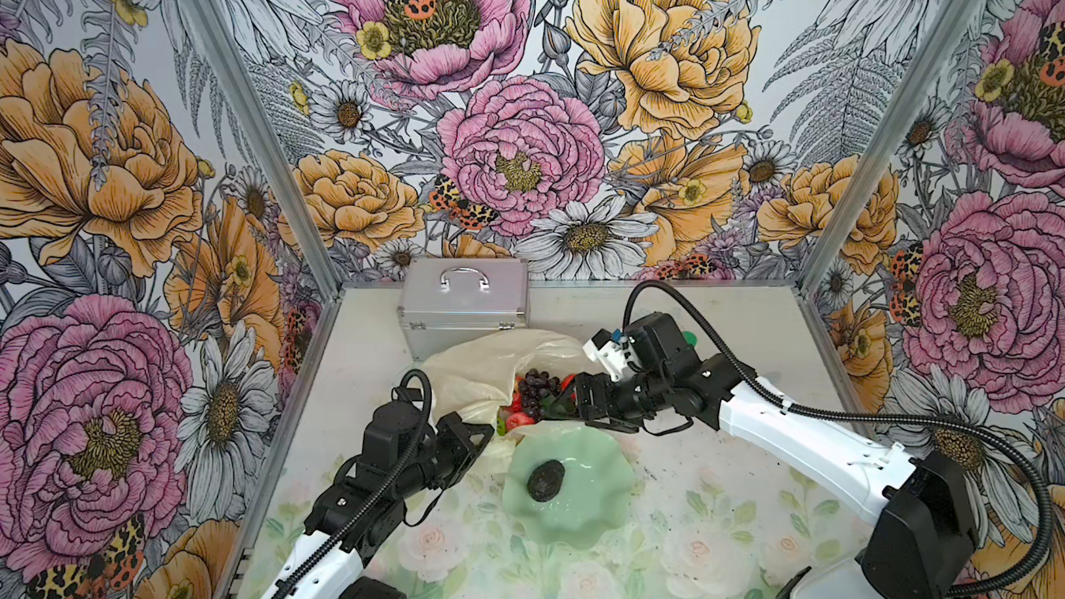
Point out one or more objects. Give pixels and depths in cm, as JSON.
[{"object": "silver metal case", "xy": [444, 302], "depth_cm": 100.9}]
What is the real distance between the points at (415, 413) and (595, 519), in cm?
41.8
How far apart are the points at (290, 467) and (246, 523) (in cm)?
12.2
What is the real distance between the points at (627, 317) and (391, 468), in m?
0.385
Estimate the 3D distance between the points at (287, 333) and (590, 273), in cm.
71.7
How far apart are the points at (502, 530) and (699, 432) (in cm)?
42.5
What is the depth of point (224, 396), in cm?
86.9
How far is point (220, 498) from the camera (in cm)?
85.7
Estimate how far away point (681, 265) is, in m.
1.265
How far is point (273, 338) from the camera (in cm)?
103.2
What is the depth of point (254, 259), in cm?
96.6
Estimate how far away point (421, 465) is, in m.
0.639
